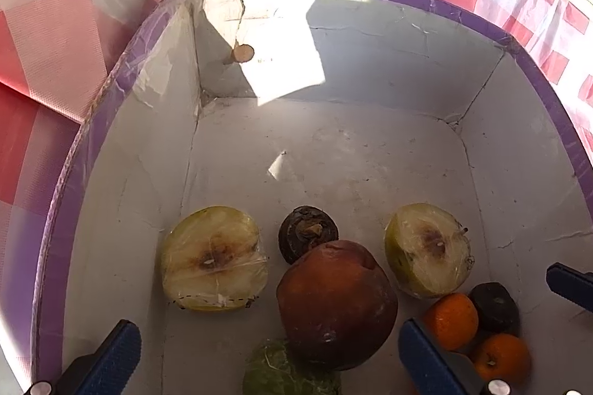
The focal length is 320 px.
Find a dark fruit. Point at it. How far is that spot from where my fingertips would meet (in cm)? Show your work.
Where the fingertips would meet: pixel (270, 319), depth: about 13.1 cm
Dark fruit: pixel (307, 227), depth: about 19.2 cm
Ahead = object depth - fingertip depth = 19.2 - 13.1 = 6.1 cm
Right of the fingertips: about 2.3 cm
Down from the fingertips: about -4.0 cm
Straight-line distance = sqrt(ahead^2 + right^2 + down^2) = sqrt(6.1^2 + 2.3^2 + (-4.0)^2) = 7.6 cm
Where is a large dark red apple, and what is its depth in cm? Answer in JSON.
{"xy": [336, 296], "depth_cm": 13.7}
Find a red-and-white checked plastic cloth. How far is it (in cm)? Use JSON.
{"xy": [51, 12], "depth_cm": 7.2}
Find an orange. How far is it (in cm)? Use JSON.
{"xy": [450, 319], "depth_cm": 16.1}
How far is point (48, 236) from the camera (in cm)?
8.6
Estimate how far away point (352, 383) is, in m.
0.179
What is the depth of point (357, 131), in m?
0.246
